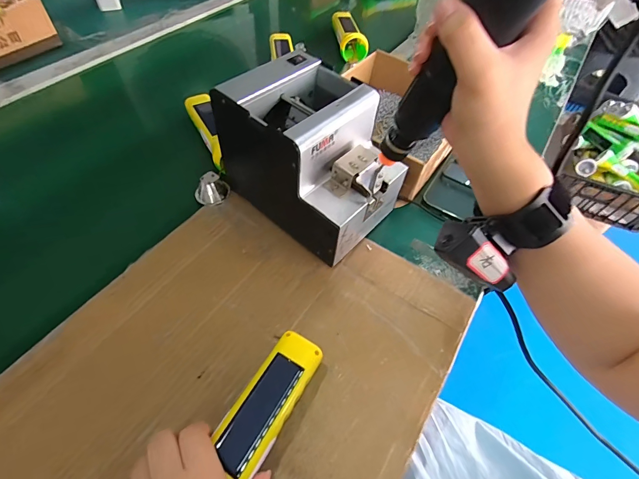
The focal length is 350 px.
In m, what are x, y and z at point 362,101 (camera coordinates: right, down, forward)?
(0.044, -0.142, 0.356)

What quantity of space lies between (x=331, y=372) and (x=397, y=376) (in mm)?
65

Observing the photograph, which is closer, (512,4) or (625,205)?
(512,4)

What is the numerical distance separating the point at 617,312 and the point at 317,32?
107.0 centimetres

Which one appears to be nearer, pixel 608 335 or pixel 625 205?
pixel 608 335

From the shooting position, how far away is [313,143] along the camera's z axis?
319 millimetres

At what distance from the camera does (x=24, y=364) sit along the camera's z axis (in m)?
0.320

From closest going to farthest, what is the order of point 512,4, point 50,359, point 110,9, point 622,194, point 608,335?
point 512,4 → point 608,335 → point 50,359 → point 110,9 → point 622,194

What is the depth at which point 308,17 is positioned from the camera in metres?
1.032

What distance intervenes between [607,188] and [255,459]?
119.5cm

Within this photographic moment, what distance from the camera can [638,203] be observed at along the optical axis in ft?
3.324

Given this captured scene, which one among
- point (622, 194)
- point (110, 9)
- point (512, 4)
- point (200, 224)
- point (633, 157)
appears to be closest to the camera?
point (512, 4)

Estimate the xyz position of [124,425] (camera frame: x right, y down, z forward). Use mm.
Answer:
(-168, 160, 300)

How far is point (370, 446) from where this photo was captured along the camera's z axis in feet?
0.989

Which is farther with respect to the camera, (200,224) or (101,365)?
(200,224)

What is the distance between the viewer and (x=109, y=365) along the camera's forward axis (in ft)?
1.067

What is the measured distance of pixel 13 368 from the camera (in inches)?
12.46

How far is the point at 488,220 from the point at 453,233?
0.028m

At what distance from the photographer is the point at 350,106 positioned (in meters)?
0.346

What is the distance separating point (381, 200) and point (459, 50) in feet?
0.657

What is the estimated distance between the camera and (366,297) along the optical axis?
1.247 feet

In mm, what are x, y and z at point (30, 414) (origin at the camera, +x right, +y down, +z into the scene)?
(-249, 151, 299)

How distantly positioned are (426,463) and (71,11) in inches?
38.51
